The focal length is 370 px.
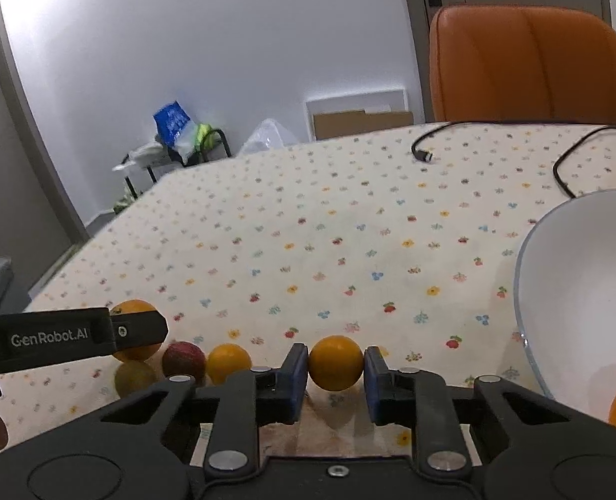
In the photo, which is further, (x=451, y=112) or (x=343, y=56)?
(x=343, y=56)

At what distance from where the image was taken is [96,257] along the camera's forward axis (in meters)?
0.37

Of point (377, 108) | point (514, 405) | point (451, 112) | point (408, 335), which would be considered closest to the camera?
point (514, 405)

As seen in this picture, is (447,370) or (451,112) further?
(451,112)

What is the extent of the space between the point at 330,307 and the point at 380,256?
0.174ft

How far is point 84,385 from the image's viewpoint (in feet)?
0.70

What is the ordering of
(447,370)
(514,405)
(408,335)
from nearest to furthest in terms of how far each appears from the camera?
(514,405), (447,370), (408,335)

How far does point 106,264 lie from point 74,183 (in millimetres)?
2583

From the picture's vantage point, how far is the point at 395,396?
0.09m

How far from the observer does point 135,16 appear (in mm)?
1557

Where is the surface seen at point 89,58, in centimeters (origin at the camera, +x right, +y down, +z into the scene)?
(-135.5, -116.8, 176.8)

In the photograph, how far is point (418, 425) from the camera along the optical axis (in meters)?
0.07

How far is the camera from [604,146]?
293 mm

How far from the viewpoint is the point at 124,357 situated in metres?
0.19

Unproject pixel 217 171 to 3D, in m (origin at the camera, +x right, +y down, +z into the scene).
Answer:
(-0.122, -0.106, 0.485)

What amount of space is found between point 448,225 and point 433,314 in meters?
0.09

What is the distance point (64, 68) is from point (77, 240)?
49.78 inches

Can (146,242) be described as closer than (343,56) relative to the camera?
Yes

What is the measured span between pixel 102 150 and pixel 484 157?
2.46 m

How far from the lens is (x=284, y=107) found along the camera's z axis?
169.0 centimetres

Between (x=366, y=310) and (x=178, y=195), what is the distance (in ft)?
1.07

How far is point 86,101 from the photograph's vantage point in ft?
6.41

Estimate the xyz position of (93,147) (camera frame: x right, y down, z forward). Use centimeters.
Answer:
(-146.3, -69.9, 216.1)
